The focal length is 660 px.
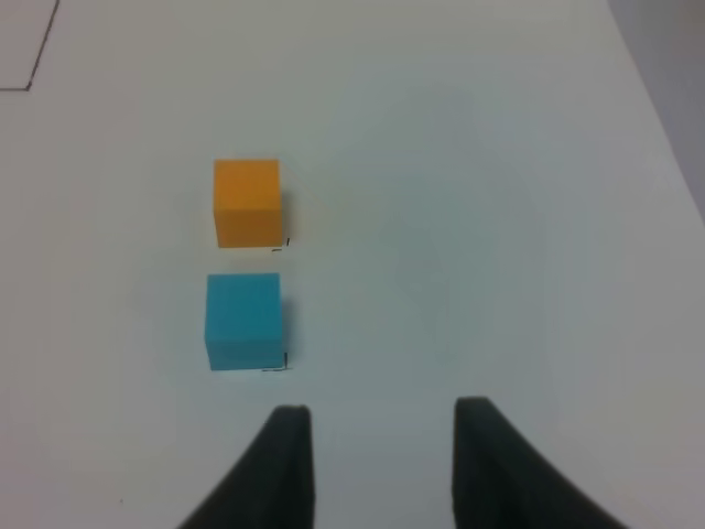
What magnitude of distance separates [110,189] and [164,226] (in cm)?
5.1

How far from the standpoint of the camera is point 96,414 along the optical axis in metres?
0.360

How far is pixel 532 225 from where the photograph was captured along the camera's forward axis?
0.454 metres

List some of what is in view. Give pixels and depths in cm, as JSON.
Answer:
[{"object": "blue block", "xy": [243, 320], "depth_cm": 35.5}, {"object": "orange block", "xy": [248, 201], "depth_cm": 39.9}]

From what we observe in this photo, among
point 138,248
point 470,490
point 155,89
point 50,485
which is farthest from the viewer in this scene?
point 155,89

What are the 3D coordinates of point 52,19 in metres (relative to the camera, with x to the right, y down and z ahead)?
(-0.246, -0.206, 0.553)

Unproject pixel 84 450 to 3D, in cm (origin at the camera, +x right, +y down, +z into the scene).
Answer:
(-13.8, 9.4, 34.9)

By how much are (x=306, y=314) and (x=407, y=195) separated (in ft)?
0.392

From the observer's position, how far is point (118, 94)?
0.506 m

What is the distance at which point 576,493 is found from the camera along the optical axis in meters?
0.084

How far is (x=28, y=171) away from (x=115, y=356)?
0.536ft

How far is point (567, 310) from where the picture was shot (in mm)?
416

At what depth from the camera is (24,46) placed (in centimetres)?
53.0

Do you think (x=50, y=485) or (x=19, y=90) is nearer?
(x=50, y=485)

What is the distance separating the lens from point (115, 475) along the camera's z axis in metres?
0.342

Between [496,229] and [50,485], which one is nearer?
[50,485]

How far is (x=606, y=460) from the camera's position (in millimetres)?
361

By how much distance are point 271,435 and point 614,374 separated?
0.335 metres
